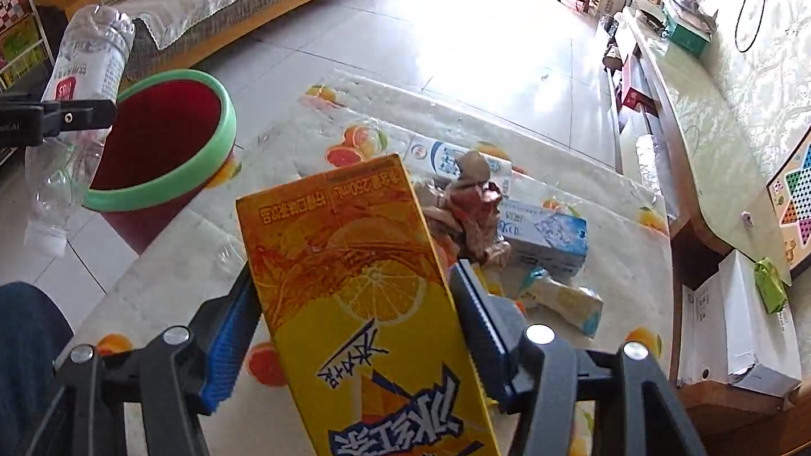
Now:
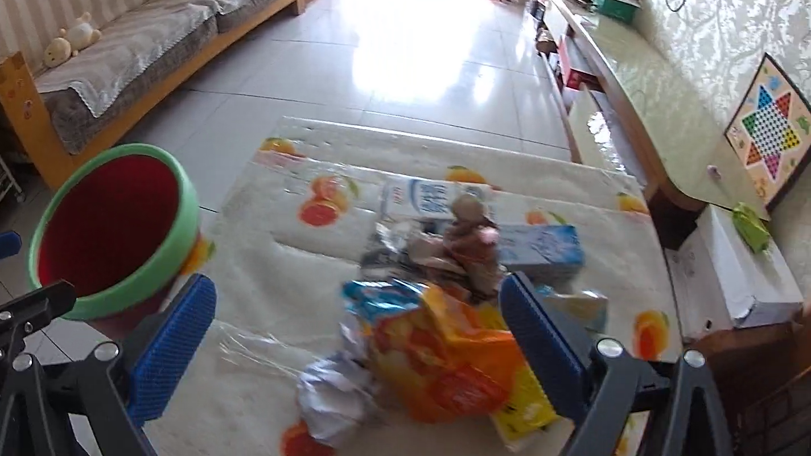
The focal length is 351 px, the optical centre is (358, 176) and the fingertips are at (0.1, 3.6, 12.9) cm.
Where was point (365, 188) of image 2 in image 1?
[393, 143]
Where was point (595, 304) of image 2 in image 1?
[587, 303]
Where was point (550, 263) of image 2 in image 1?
[551, 247]
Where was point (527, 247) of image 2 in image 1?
[532, 227]
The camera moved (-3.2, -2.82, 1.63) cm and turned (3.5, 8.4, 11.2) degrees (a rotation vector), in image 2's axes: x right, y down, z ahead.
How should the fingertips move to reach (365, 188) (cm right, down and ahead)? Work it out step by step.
Match in image 1: (393, 143)
Lens distortion: small
Corrected for the turn = (393, 143) rotated by (-3.5, -8.4, -11.2) degrees = (337, 163)
Parallax in x = 337 - 365 = -28 px
Pixels from centre = 337 - 358 = -21 px
Depth = (focal length * move right - pixels from centre * move ahead) / parallax = (351 * (-3.2) - (-21) * 1.63) / (-28) = (-1123.2 - (-34.23)) / (-28) = -1088.97 / (-28) = 38.9 cm
Right of the camera = (x - centre x) * depth / focal length = (365 - 358) * 38.9 / 351 = 0.8 cm
Down from the camera = (y - centre y) * depth / focal length = (188 - 176) * 38.9 / 351 = 1.3 cm
From the fingertips = (right, down, depth) - fingertips = (0.8, 1.3, 38.9) - (0.1, 3.6, 12.9) = (0.7, -2.3, 26.0) cm
Between the fingers? no
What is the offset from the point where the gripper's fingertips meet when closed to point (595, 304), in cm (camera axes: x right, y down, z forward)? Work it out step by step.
Match in image 1: (587, 303)
Lens distortion: too large to triangulate
Depth by eye: about 24.7 cm
Right of the camera: about 21.2 cm
Down from the camera: about 11.5 cm
From the fingertips = (right, down, depth) - fingertips = (21.2, 11.5, 24.7) - (0.1, 3.6, 12.9) = (21.1, 7.9, 11.8) cm
Between the fingers? no
